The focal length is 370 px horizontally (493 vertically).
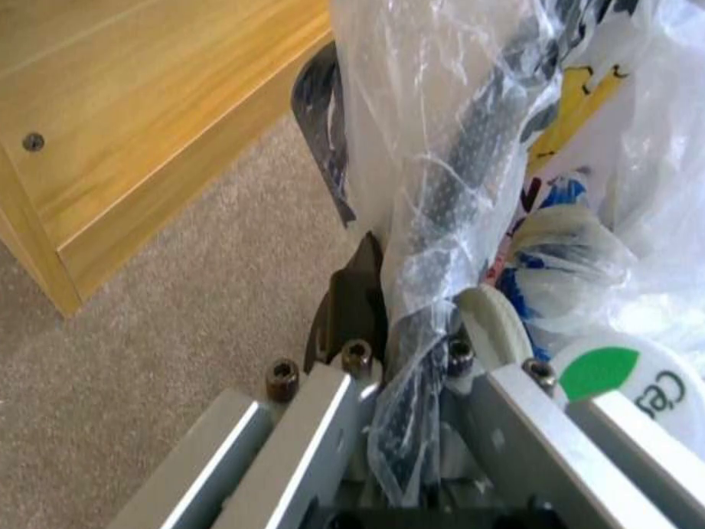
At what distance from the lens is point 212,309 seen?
40.3 cm

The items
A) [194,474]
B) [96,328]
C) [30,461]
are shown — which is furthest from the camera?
[96,328]

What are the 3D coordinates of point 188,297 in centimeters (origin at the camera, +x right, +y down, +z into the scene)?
(-17.6, 2.6, 39.7)

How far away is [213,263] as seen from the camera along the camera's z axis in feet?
1.38

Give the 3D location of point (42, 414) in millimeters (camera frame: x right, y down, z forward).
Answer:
(-271, 98, 319)

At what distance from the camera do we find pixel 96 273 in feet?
1.14

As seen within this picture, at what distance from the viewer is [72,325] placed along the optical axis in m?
0.35

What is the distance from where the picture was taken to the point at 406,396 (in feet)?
0.33

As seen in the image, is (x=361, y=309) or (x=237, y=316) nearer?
(x=361, y=309)

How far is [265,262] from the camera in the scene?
443 millimetres

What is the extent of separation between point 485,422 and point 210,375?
0.34 meters

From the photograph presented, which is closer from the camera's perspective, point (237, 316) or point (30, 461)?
point (30, 461)

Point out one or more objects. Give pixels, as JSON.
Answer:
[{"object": "crinkly plastic liner", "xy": [440, 141]}]

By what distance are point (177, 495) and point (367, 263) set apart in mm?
79

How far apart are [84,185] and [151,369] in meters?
0.14

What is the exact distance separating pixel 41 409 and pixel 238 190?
0.830ft

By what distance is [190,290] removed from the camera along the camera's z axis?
400 mm

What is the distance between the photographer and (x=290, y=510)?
66 millimetres
